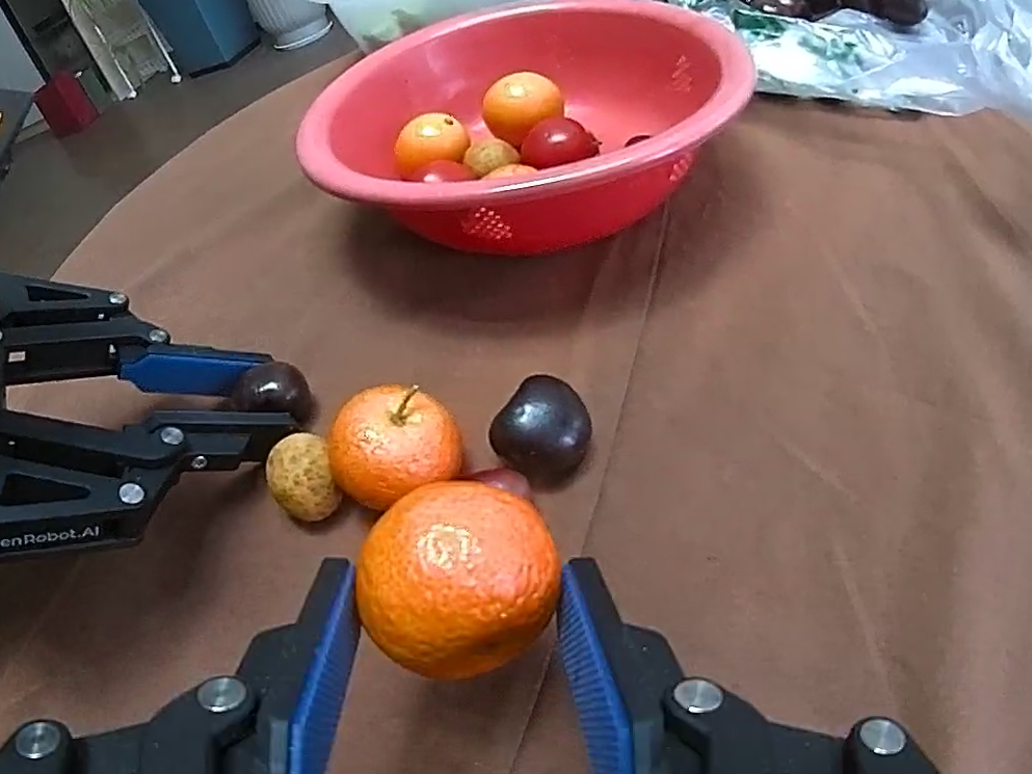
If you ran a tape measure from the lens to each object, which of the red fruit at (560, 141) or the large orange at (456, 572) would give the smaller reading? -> The large orange.
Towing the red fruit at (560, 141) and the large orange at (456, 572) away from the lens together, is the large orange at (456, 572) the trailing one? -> Yes.
